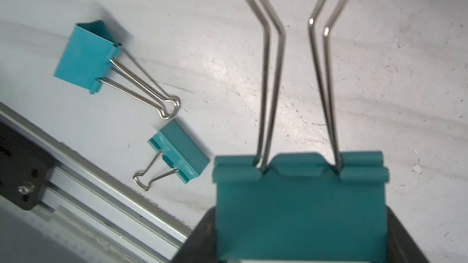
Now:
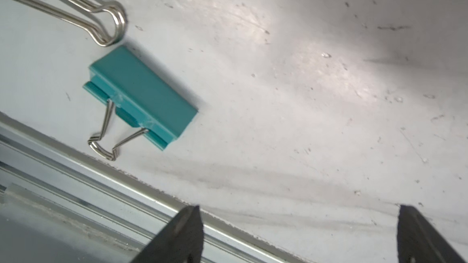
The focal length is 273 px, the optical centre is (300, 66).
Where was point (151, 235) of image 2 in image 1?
[155, 252]
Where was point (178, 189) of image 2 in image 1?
[185, 215]
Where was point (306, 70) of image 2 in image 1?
[275, 142]
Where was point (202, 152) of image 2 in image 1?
[207, 188]
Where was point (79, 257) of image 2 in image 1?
out of view
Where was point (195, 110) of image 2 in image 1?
[209, 160]
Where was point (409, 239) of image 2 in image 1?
on the gripper
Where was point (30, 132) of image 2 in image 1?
[91, 167]
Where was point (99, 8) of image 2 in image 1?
[166, 99]
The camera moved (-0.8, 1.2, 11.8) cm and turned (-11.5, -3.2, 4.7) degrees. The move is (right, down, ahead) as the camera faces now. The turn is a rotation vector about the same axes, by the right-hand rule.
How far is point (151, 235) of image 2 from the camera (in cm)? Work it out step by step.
Same point in image 1: (155, 252)
Lens distortion: small, but non-square pixels can throw off triangulation
Depth ~ 21.1 cm
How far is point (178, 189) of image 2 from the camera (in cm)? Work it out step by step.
Same point in image 1: (185, 215)
Lens distortion: small, but non-square pixels can throw off triangulation
Depth ~ 18.2 cm
